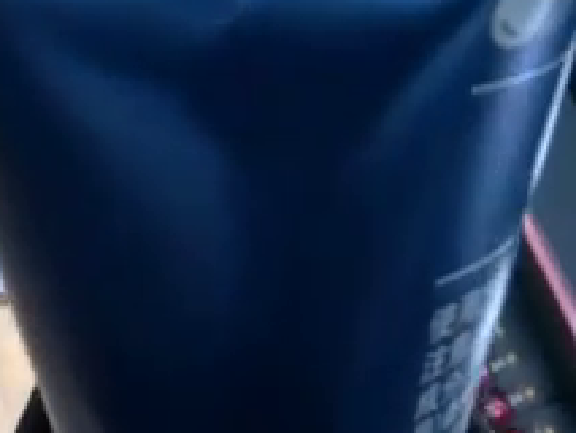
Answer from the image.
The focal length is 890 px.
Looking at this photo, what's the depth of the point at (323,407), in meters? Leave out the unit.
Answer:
0.054
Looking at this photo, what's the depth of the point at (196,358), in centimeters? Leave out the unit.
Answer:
5.2
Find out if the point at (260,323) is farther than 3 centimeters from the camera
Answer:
Yep
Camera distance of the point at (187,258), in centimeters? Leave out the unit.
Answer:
4.9
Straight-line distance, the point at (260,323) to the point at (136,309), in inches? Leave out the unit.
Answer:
0.3
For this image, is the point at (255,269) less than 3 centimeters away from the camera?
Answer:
Nope
